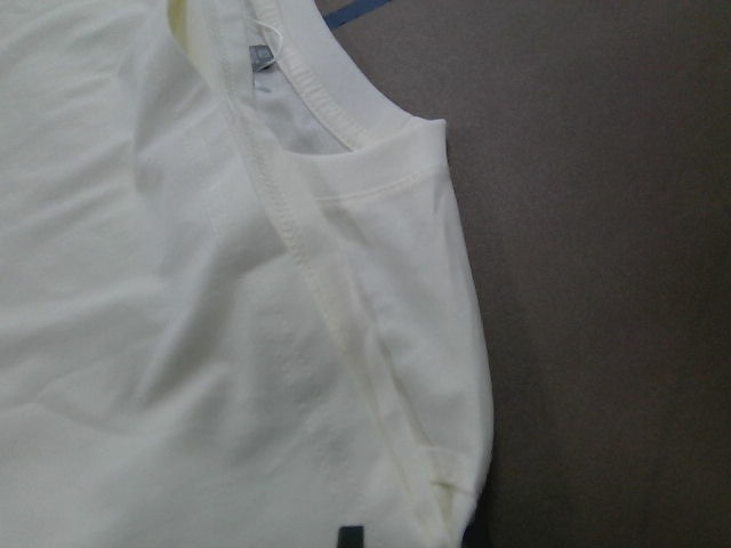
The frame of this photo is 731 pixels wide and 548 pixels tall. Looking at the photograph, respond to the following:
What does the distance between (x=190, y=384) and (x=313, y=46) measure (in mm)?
158

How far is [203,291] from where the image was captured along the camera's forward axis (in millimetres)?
194

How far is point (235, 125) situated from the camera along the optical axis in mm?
217

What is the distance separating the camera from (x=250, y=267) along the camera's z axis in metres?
0.193

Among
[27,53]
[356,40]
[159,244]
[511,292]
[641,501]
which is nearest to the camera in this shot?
[641,501]

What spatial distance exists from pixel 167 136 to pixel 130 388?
105mm

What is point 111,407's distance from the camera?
18.9cm

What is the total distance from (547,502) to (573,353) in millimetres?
46

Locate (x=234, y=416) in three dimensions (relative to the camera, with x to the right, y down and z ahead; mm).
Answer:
(-46, 50, 183)

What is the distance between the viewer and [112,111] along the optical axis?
25.0 cm

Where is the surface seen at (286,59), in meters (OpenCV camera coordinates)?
(-0.037, -0.097, 0.242)

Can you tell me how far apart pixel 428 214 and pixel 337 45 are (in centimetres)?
9.9

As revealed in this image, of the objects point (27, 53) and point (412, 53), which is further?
point (27, 53)

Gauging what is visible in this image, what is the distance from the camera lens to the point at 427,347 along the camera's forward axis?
0.177 meters

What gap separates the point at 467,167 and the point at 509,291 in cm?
5.3

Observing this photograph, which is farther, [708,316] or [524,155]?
[524,155]

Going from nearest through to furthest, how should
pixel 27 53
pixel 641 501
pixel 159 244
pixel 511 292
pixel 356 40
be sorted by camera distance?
pixel 641 501 → pixel 511 292 → pixel 159 244 → pixel 356 40 → pixel 27 53

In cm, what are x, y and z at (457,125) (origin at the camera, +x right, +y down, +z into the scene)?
(3.6, -5.9, 21.2)

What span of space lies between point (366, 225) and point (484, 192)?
1.82 inches

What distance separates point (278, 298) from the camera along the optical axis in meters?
0.191

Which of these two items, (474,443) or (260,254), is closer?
(474,443)

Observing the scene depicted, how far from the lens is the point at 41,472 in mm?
185

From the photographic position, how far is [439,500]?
6.25 inches
